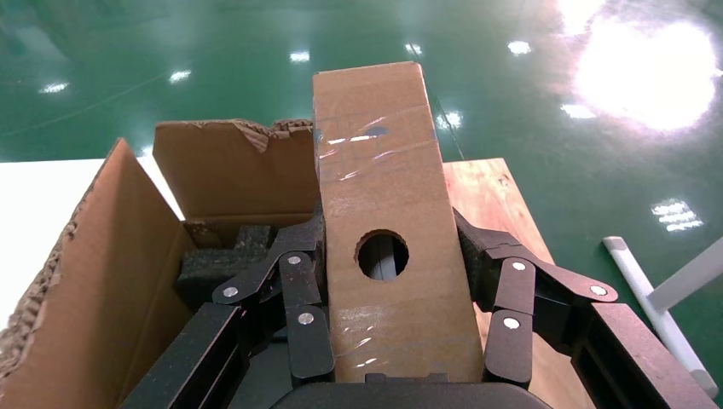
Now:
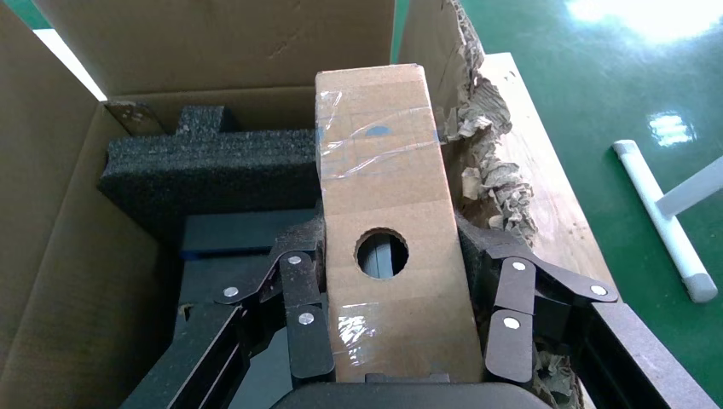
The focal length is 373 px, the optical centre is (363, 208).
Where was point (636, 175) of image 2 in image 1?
[626, 269]
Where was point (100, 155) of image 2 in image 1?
[177, 263]
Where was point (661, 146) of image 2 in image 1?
[649, 241]
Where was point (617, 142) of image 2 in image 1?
[606, 238]
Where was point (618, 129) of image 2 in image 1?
[607, 226]
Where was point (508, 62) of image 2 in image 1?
[501, 166]
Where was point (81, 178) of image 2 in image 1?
[165, 280]
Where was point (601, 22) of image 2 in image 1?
[583, 131]
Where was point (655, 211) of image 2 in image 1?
[647, 305]
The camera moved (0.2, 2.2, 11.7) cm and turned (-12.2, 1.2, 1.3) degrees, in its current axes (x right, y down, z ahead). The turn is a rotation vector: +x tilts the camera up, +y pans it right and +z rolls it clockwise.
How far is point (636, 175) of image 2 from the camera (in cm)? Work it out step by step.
Match in image 1: (626, 269)
Lens distortion: small
Corrected for the turn = (626, 269) rotated by (12.2, -1.2, -1.3) degrees = (612, 183)
Parallax in x = 612 - 636 = -24 px
Pixels from centre = 612 - 363 = 249 px
Depth = (focal length * move right - pixels from centre * move ahead) / parallax = (373 * 0.2 - 249 * 11.7) / (-24) = (74.6 - 2913.3) / (-24) = -2838.7 / (-24) = 118.3 cm
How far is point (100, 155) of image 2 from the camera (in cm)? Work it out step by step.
Match in image 1: (177, 263)
Lens distortion: small
Corrected for the turn = (177, 263) rotated by (12.2, -1.2, -1.3) degrees = (169, 188)
Parallax in x = 169 - 100 = 69 px
Pixels from centre = 169 - 363 = -194 px
Depth = (focal length * move right - pixels from centre * move ahead) / parallax = (373 * 0.2 - (-194) * 11.7) / 69 = (74.6 - (-2269.8)) / 69 = 2344.4 / 69 = 34.0 cm
